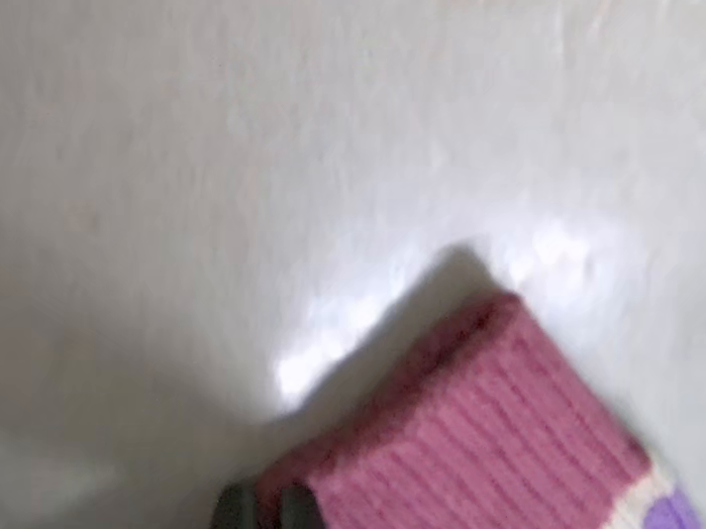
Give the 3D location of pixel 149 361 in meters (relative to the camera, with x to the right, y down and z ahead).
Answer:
(-0.026, 0.011, 0.087)

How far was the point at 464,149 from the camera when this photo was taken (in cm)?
8.8

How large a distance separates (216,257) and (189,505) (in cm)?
3.4

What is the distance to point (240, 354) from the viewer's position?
90 mm

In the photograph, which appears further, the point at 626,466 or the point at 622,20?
the point at 626,466

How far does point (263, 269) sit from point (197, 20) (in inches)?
1.19

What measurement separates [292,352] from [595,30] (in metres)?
0.056

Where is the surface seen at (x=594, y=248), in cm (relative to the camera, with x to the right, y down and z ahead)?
(3.4, -0.3, 10.1)

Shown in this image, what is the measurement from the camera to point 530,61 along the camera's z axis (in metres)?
0.086

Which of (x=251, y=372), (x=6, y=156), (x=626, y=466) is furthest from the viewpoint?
(x=626, y=466)

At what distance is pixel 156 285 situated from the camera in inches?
3.27

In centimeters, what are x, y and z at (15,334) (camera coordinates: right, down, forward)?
(-4.1, 0.8, 8.0)

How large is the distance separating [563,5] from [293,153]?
3.9 cm

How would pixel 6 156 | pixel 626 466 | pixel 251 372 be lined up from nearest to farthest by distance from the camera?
pixel 6 156, pixel 251 372, pixel 626 466

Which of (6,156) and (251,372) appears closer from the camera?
(6,156)

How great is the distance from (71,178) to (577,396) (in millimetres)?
76

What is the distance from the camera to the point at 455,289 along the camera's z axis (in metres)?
0.096

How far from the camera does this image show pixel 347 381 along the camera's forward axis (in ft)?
0.318

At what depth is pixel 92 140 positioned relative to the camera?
7.4cm

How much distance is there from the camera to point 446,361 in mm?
99

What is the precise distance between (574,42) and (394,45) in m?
0.025

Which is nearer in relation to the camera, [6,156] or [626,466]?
[6,156]

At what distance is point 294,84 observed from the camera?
0.256 feet
